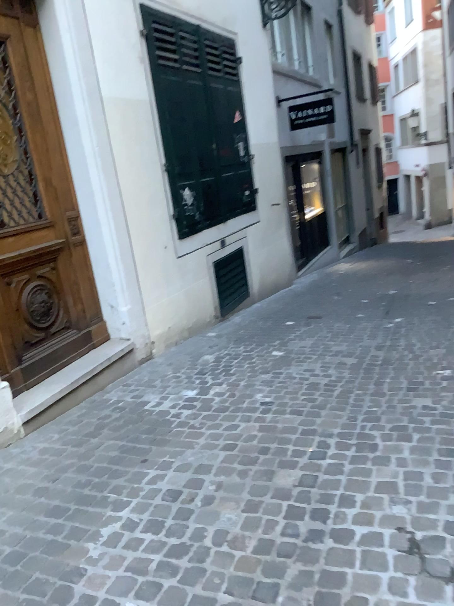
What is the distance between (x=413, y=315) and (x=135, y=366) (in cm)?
268

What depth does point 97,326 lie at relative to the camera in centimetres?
394

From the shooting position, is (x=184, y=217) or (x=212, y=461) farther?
(x=184, y=217)

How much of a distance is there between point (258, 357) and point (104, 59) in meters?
2.54

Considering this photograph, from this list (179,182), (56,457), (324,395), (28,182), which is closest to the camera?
(56,457)

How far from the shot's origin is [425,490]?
78.7 inches

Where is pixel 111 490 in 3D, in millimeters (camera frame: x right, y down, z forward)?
(-523, 882, 2299)

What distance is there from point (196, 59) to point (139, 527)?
4.32 meters

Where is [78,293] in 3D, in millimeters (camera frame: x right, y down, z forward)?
(-1102, -21, 3758)

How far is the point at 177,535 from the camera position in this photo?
1.94 meters

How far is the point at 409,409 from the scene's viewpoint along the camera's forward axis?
274 cm

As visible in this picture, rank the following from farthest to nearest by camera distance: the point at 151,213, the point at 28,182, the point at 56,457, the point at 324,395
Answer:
1. the point at 151,213
2. the point at 28,182
3. the point at 324,395
4. the point at 56,457

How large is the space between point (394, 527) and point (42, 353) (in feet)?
8.11

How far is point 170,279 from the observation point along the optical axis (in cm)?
451

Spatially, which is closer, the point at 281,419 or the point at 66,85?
the point at 281,419

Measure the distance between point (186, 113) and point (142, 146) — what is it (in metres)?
0.89

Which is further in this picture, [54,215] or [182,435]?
[54,215]

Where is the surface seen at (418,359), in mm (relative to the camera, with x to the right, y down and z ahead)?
(1363, 449, 3568)

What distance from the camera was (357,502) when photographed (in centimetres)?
199

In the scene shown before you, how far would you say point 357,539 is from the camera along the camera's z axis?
1.78 m

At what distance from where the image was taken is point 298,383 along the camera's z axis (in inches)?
132

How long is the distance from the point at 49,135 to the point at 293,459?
8.85 ft

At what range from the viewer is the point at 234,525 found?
195 cm
